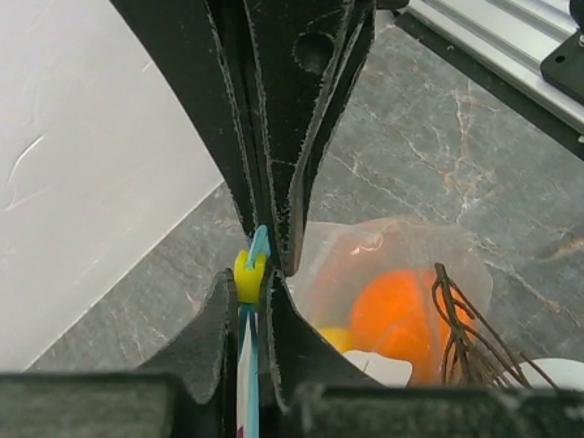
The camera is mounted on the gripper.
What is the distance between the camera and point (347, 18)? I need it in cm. 9.0 cm
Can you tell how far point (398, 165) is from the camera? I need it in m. 0.451 m
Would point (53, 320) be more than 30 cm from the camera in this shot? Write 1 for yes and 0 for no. 1
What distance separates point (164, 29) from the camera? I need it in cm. 9.4 cm
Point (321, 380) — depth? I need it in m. 0.075 m
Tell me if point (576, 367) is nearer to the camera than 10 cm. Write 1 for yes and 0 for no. 0
